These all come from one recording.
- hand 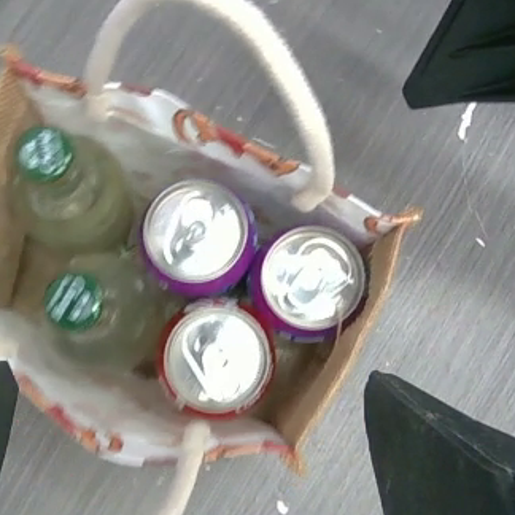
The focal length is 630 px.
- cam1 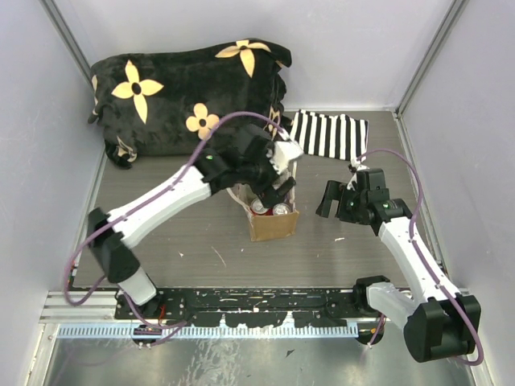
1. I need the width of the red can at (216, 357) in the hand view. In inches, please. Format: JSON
{"answer_in": 2.3}
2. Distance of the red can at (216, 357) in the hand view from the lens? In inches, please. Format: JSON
{"answer_in": 12.5}
